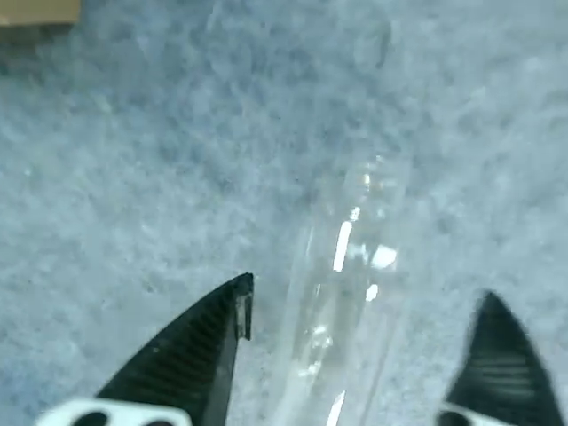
(1) how far away is the spot at column 94, row 228 from the camera in this shot
(in cm)
Solution: 15.6 cm
(2) Please tell me the depth of the spot at column 172, row 53 as seen from the camera. (in cm)
Solution: 12.7 cm
(3) i need the depth for the spot at column 115, row 302
(in cm)
Solution: 17.2 cm
(4) The spot at column 250, row 245 is it farther from camera than the spot at column 240, row 305? Return a boolean.
Solution: true
(5) What depth does the camera see the spot at column 445, row 181 at in cm?
Solution: 14.0 cm
